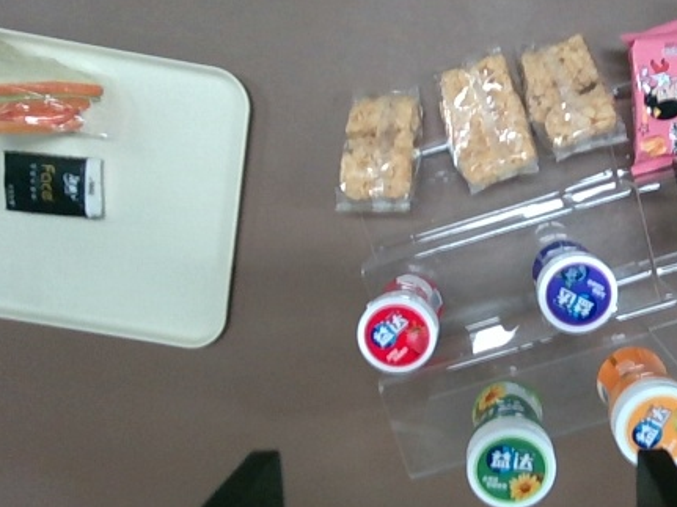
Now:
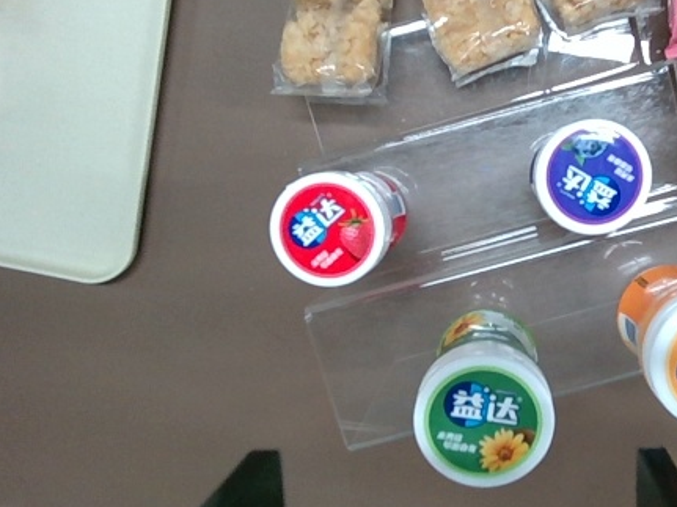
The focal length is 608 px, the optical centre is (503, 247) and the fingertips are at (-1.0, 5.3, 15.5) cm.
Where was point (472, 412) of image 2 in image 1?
[504, 463]
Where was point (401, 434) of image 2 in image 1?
[449, 465]
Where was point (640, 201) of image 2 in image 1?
[610, 309]
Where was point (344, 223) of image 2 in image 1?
[409, 330]
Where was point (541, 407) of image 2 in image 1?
[547, 459]
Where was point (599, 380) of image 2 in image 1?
[586, 424]
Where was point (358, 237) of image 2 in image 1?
[418, 339]
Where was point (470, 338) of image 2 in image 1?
[498, 410]
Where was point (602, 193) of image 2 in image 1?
[584, 305]
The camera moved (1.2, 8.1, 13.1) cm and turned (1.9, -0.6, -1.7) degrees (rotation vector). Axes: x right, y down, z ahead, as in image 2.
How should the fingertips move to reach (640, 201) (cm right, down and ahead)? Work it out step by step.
Match in image 1: (610, 309)
Lens distortion: small
Corrected for the turn = (610, 309) rotated by (-1.9, 0.6, 1.7) degrees = (615, 333)
Parallax in y = 333 − 201 = 132 px
Pixels from centre = 333 − 247 = 86 px
Depth = (focal length × move down − pixels from centre × move ahead) ÷ parallax = (608 × 8.1 − 86 × 13.1) ÷ 132 = (4924.8 − 1126.6) ÷ 132 = 3798.2 ÷ 132 = 28.8 cm
Right of the camera = (x − centre x) × depth ÷ focal length = (640 − 503) × 28.8 ÷ 608 = 6.5 cm
Down from the camera = (y − centre y) × depth ÷ focal length = (201 − 247) × 28.8 ÷ 608 = -2.2 cm
From the fingertips = (right, down, depth) − fingertips = (6.5, -2.2, 28.8) − (-1.0, 5.3, 15.5) = (7.5, -7.5, 13.3) cm
Would closing now pinch that exact spot? no
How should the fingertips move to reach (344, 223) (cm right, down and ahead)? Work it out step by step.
Match in image 1: (409, 330)
Lens distortion: small
Corrected for the turn = (409, 330) rotated by (-1.9, 0.6, 1.7) degrees = (412, 348)
Parallax in y = 348 − 223 = 125 px
Pixels from centre = 348 − 247 = 101 px
Depth = (focal length × move down − pixels from centre × move ahead) ÷ parallax = (608 × 8.1 − 101 × 13.1) ÷ 125 = (4924.8 − 1323.1) ÷ 125 = 3601.7 ÷ 125 = 28.8 cm
Right of the camera = (x − centre x) × depth ÷ focal length = (344 − 503) × 28.8 ÷ 608 = -7.5 cm
Down from the camera = (y − centre y) × depth ÷ focal length = (223 − 247) × 28.8 ÷ 608 = -1.1 cm
From the fingertips = (right, down, depth) − fingertips = (-7.5, -1.1, 28.8) − (-1.0, 5.3, 15.5) = (-6.5, -6.4, 13.3) cm
Would closing now pinch that exact spot? no
